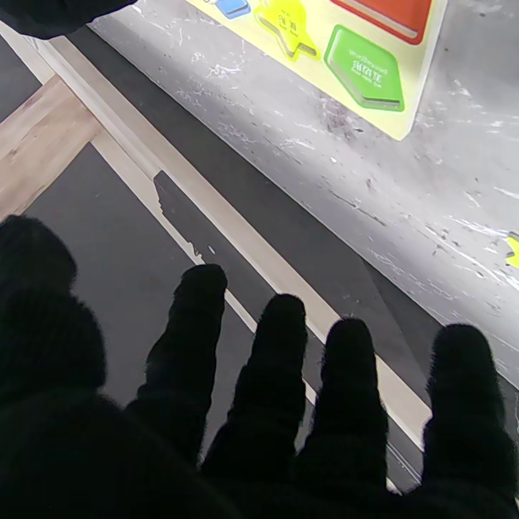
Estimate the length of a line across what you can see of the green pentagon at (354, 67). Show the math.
Physical size ≈ 4.4 cm
Edge pixels: (326, 51), (403, 95)
Size in pixels = √((403 − 326)² + (95 − 51)²) = 89 px
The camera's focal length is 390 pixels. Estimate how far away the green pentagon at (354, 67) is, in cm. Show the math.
Distance from the camera = focal length × physical size / size in pixels = 390 × 4.4 / 89 = 19.3 cm
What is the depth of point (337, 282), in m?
0.486
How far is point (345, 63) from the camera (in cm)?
19.0
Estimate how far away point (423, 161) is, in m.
0.204
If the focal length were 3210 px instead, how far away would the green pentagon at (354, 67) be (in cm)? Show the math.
Distance from the camera = focal length × physical size / size in pixels = 3210 × 4.4 / 89 = 158.7 cm
